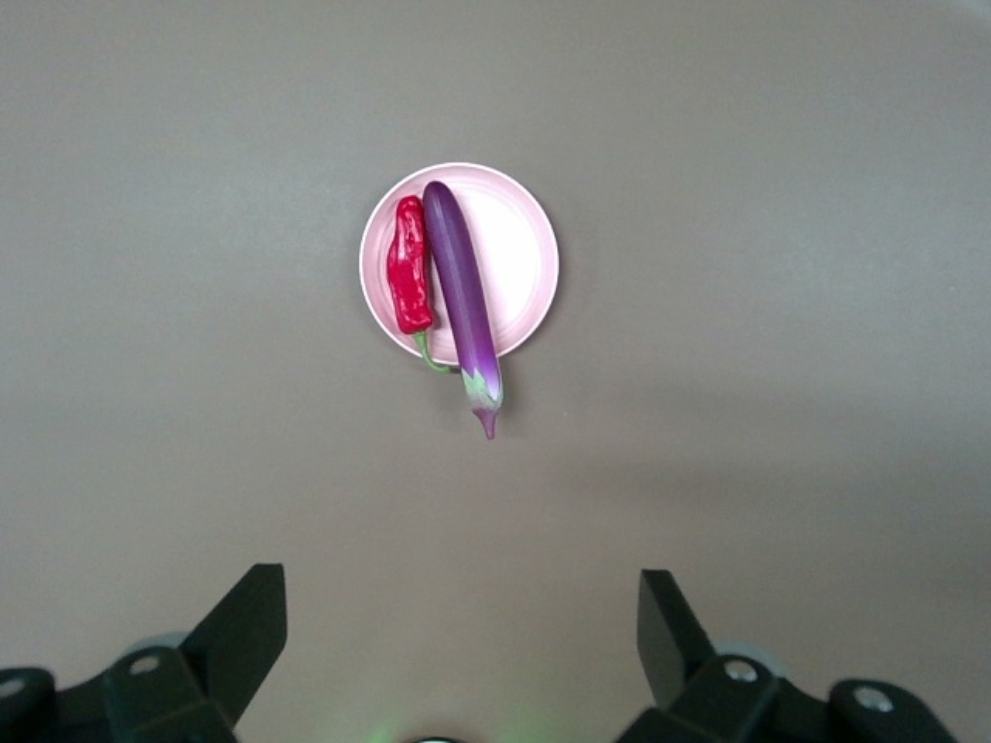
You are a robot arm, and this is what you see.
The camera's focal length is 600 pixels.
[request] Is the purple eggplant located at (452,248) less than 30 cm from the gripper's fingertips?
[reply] no
